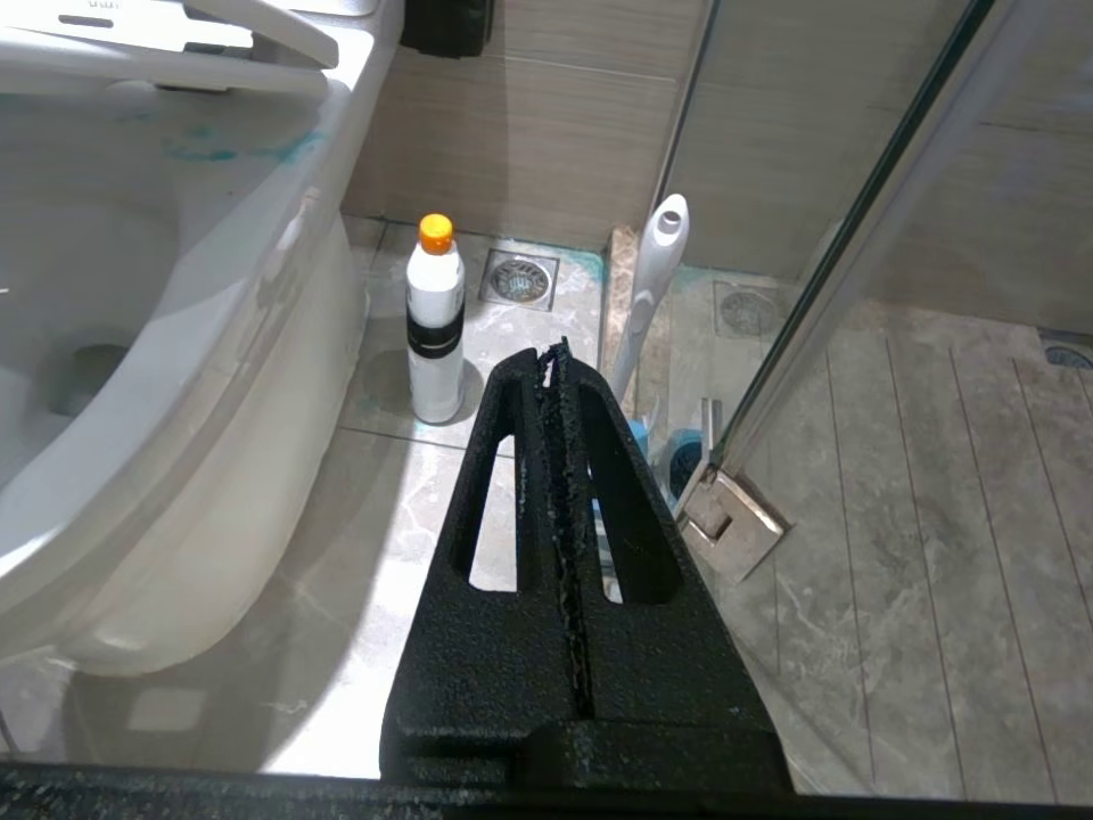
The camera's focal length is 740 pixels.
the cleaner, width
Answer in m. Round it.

About 0.06 m across.

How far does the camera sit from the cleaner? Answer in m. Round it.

It's about 0.74 m away.

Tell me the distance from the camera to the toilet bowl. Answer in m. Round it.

That's 0.63 m.

